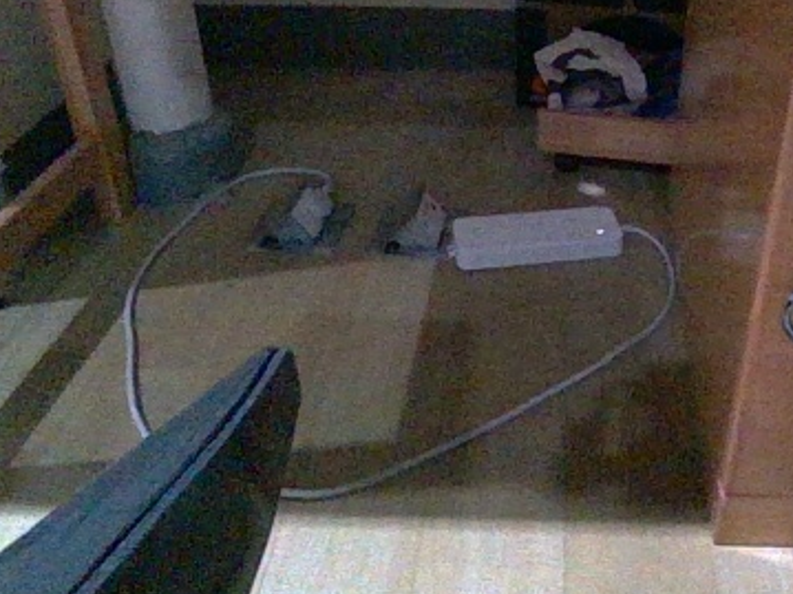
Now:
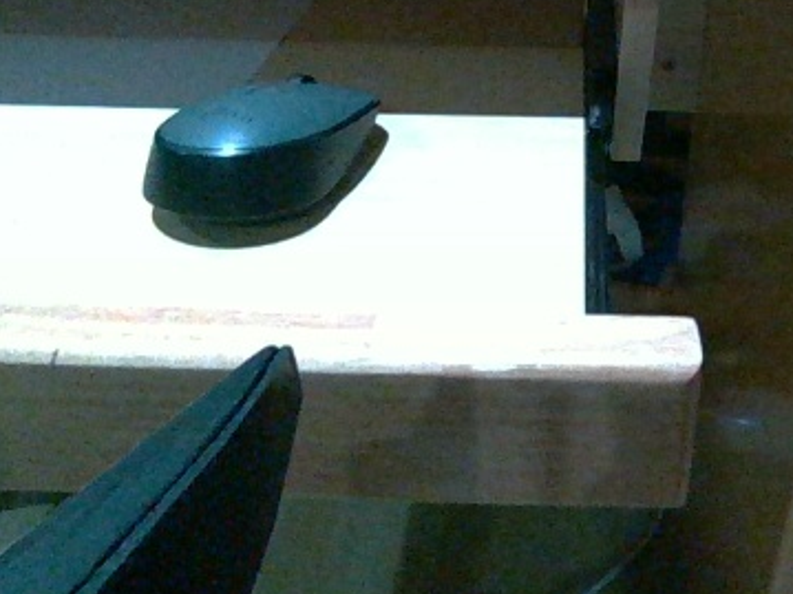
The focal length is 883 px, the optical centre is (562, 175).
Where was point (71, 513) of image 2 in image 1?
on the gripper
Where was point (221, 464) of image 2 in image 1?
on the gripper
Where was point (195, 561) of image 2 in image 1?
on the gripper
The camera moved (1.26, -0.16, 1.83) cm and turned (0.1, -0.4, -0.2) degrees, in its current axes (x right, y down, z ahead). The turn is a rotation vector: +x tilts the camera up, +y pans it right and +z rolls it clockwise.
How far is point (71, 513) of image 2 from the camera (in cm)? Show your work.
In image 1: it moves with the camera, so can't triangulate
Depth ≈ 7.2 cm
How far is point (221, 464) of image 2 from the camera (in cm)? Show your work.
In image 1: it moves with the camera, so can't triangulate
Depth ≈ 8.2 cm
